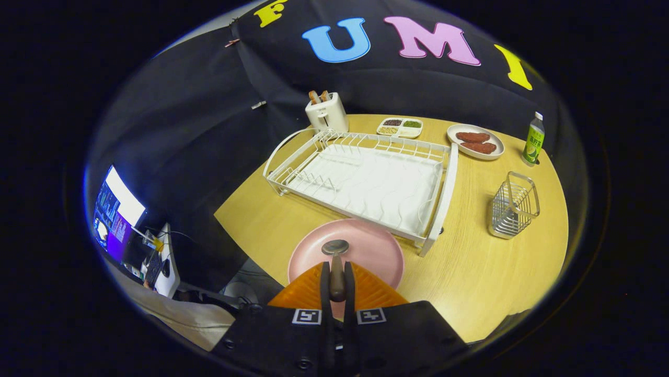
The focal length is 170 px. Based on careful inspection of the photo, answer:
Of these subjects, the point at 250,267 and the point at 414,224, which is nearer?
the point at 414,224

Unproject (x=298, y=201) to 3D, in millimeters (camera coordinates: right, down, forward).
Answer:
(-104, 19, 432)

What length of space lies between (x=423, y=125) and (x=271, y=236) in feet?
2.125

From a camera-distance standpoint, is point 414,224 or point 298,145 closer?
point 414,224

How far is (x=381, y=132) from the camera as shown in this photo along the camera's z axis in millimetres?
547

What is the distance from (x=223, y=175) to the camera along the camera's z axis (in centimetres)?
83.6

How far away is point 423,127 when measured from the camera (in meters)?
0.526

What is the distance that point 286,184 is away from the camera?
0.496m

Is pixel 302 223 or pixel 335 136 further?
pixel 335 136

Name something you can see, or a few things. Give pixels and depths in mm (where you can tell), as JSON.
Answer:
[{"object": "green bottle", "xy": [533, 140]}, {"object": "divided snack tray", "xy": [400, 127], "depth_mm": 538}, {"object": "dark spoon", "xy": [336, 250]}, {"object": "monitor", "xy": [116, 214]}, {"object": "white wire dish rack", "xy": [366, 178]}, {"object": "pink plate", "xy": [376, 251], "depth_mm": 267}]

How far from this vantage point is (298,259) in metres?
0.284

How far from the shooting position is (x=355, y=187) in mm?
395

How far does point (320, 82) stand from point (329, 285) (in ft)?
3.115

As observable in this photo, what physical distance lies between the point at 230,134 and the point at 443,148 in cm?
103.2

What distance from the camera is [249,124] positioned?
2.839 ft

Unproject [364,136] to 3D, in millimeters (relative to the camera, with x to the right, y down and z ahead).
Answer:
(69, -182, 437)

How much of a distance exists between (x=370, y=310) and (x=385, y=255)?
207 mm

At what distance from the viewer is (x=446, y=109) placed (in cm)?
54.2
